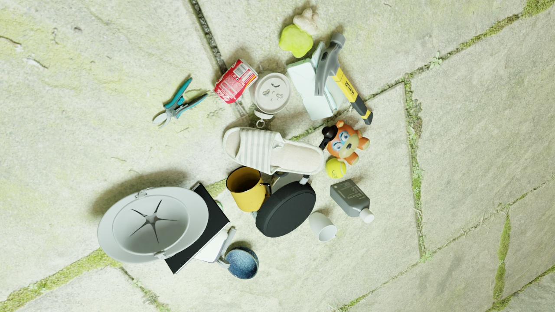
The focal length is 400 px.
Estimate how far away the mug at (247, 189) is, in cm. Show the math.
Endpoints: (235, 169), (258, 209)
Actual span ≈ 13.1 cm
Span in the image = sqrt((258 - 235)^2 + (209 - 169)^2) = 46 px
Distance from the camera = focal length * actual span / span in the image = 400 * 13.1 / 46 = 113.9 cm
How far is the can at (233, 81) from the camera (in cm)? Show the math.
Endpoints: (250, 65), (220, 97)
Actual span ≈ 10.5 cm
Span in the image = sqrt((250 - 220)^2 + (97 - 65)^2) = 44 px
Distance from the camera = focal length * actual span / span in the image = 400 * 10.5 / 44 = 95.5 cm
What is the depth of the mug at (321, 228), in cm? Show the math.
Endpoints: (312, 213), (332, 238)
Actual span ≈ 11.0 cm
Span in the image = sqrt((332 - 312)^2 + (238 - 213)^2) = 32 px
Distance from the camera = focal length * actual span / span in the image = 400 * 11.0 / 32 = 137.5 cm
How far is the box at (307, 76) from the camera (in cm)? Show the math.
Endpoints: (306, 58), (333, 114)
Actual span ≈ 16.8 cm
Span in the image = sqrt((333 - 306)^2 + (114 - 58)^2) = 62 px
Distance from the camera = focal length * actual span / span in the image = 400 * 16.8 / 62 = 108.4 cm
